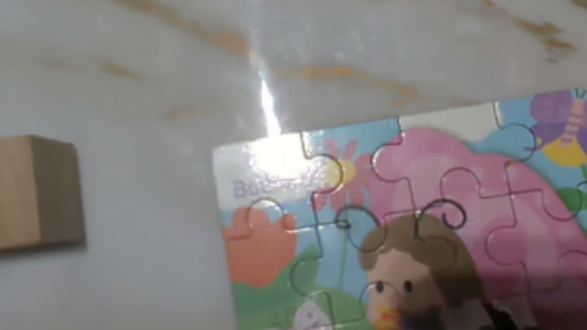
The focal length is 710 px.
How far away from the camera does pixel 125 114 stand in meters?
0.230

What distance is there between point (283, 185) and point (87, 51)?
75 mm

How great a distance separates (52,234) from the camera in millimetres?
207

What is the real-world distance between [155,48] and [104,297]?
79mm

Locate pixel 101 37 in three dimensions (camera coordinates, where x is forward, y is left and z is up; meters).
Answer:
(0.233, 0.060, 0.040)

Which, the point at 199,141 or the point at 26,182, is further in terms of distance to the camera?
the point at 199,141

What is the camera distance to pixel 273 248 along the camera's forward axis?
8.73 inches

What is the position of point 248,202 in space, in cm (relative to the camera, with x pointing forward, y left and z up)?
(22.4, 1.4, -1.2)

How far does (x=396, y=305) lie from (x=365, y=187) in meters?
0.038

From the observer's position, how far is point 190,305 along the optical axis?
0.737ft

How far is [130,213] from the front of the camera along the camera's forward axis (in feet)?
0.749

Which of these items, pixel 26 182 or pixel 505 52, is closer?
pixel 26 182

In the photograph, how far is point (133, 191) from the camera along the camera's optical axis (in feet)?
0.750

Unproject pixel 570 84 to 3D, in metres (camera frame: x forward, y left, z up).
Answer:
(0.220, -0.088, 0.026)

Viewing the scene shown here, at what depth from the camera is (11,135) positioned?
23.3 cm

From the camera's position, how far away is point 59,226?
0.695 feet

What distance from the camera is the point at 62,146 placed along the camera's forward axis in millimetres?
221

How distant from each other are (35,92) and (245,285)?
8.9 cm

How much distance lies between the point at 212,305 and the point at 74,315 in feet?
0.137

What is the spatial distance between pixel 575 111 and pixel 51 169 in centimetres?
15.8
